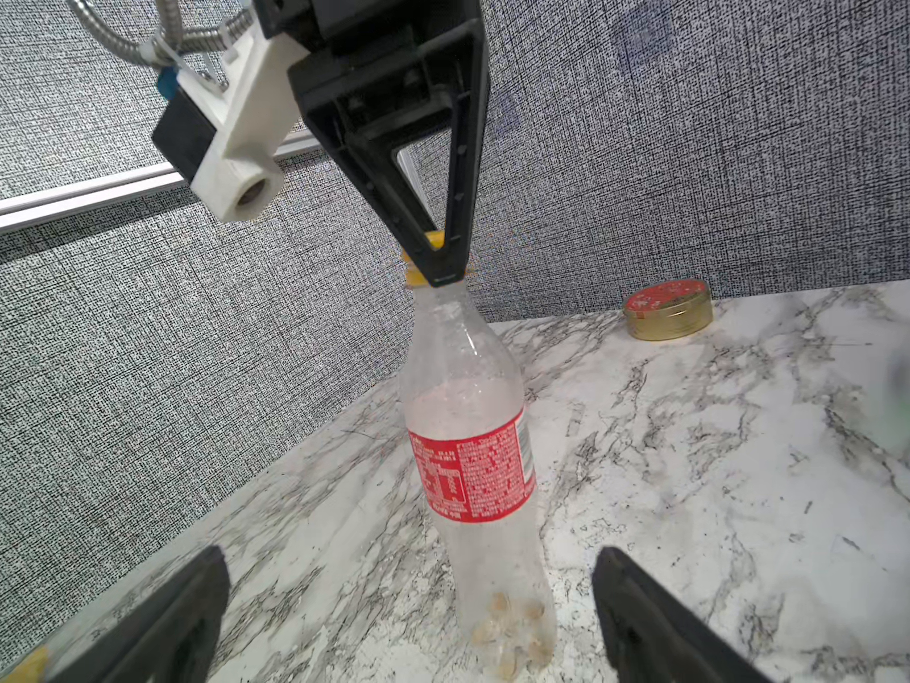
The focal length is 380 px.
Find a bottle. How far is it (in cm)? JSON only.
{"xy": [460, 380], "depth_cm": 16.9}
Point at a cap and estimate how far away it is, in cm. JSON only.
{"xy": [669, 309], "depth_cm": 46.6}
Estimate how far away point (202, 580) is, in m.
0.081
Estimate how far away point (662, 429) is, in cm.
35.3
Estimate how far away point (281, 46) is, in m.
0.136
